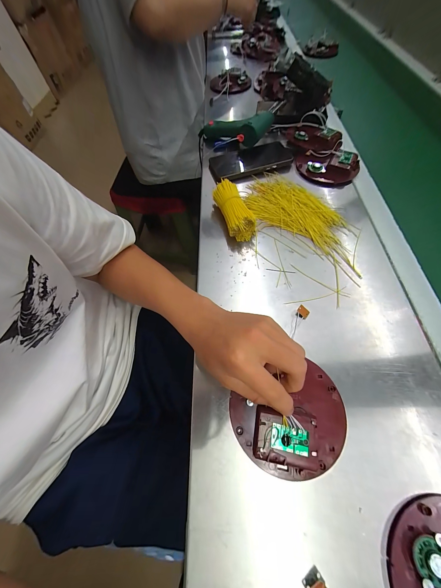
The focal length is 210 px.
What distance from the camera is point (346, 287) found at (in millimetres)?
308

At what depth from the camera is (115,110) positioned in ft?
2.240

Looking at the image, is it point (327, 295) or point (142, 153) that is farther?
point (142, 153)

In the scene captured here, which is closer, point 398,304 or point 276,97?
point 398,304

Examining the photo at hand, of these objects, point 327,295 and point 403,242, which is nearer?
point 327,295

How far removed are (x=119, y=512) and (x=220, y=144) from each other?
27.04 inches

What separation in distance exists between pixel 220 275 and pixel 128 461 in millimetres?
312

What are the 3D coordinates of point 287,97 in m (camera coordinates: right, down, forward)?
(0.163, -0.479, 0.518)

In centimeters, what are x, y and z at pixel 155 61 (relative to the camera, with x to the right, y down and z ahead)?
(-17.4, -62.4, 57.1)

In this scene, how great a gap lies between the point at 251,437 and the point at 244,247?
0.264 m

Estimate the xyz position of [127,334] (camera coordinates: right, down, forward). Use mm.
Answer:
(-166, 72, 380)

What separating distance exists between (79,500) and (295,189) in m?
0.576

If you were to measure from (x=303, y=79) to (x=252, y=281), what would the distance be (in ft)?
1.594

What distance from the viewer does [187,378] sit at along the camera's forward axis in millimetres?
392

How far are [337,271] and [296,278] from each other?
6.2cm

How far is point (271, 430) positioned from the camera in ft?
0.699

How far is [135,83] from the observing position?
0.591m

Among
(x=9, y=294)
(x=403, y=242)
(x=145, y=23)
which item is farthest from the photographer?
(x=145, y=23)

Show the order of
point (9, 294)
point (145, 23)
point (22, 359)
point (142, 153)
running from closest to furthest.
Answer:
point (9, 294)
point (22, 359)
point (145, 23)
point (142, 153)

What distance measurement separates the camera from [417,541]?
18.2cm

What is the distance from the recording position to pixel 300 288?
1.029 feet

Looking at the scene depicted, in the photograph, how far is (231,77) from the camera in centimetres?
66.8

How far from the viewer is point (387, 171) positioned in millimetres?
887
